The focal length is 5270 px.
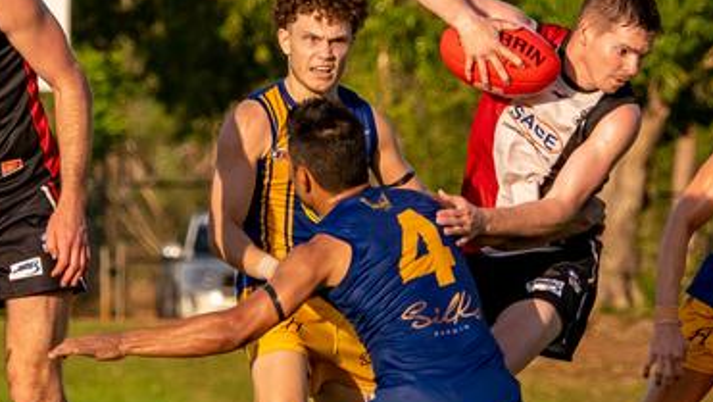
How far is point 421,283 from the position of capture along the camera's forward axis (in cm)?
1574

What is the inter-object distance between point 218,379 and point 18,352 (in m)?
37.1

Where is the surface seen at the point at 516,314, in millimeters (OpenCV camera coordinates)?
(579, 411, 19120)

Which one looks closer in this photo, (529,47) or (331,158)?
(331,158)

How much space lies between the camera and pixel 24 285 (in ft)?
61.3

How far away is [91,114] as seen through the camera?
62.2 ft

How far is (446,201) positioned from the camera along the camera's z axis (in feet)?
54.4

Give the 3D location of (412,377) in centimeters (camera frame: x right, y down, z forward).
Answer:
(17, 53, 1570)

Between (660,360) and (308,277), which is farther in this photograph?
(660,360)

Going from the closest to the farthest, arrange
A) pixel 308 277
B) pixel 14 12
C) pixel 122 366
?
pixel 308 277, pixel 14 12, pixel 122 366

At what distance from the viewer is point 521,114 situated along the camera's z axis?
63.2 feet

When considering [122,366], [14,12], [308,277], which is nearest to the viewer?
[308,277]

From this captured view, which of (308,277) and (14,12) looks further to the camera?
(14,12)

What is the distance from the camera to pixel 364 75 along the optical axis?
72189 millimetres

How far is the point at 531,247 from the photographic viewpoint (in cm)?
1943

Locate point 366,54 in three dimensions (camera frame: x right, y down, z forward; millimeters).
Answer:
(116, -1767, 63783)

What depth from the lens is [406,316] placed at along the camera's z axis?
1568 centimetres

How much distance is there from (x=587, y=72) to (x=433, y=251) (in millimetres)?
3456

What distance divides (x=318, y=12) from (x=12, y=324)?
155 cm

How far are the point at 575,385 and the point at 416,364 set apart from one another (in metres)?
39.0

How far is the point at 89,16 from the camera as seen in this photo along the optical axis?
7573 centimetres

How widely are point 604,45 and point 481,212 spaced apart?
230 cm

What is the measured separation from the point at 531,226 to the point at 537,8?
3910cm
